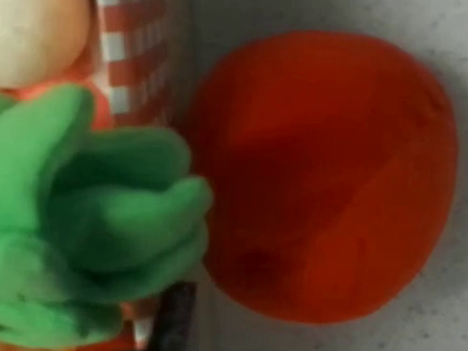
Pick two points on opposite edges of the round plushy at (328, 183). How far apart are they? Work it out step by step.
Real span ≈ 7.5 cm
Opposite edges: (302, 32), (351, 318)
Span in pixels = √((351 - 302)² + (318 - 32)²) = 290 px
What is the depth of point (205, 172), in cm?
16.7
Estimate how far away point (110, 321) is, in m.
0.13
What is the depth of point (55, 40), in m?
0.17
